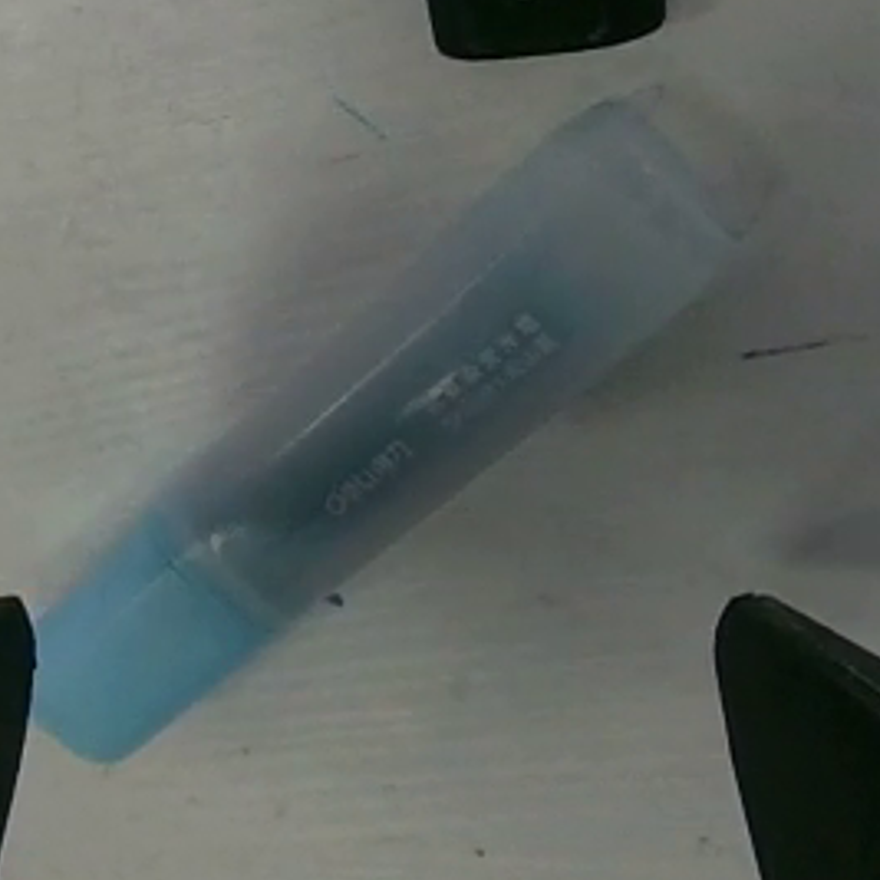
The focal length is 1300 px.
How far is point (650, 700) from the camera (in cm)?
17.4
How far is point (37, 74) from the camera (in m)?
0.157
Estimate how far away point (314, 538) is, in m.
0.158
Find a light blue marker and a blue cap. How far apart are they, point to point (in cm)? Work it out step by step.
Light blue marker: at (598, 238), depth ≈ 14.5 cm
Blue cap: at (143, 634), depth ≈ 17.1 cm
Gap across the image ≈ 7.4 cm
Depth gap = 17.1 − 14.5 = 2.6 cm
Distance = √(gap across the image² + depth gap²) = √(7.4² + 2.6²) = 7.8 cm
